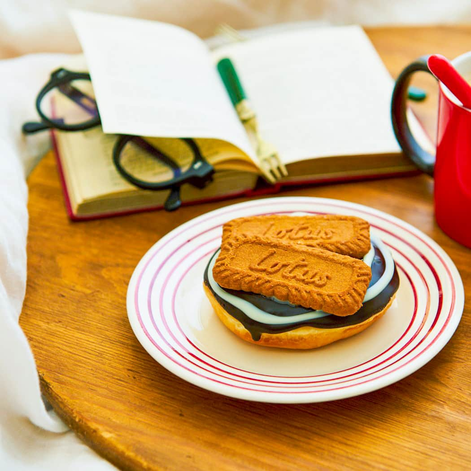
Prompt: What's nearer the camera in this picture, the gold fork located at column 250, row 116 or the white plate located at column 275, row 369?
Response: The white plate

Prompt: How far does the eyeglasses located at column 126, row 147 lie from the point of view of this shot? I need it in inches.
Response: 23.3in

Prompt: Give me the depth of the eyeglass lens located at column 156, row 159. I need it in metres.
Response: 0.581m

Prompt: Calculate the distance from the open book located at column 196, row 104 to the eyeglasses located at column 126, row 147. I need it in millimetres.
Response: 56mm

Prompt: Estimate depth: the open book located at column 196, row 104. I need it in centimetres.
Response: 57.1cm

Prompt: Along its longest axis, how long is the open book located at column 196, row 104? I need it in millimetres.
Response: 233mm

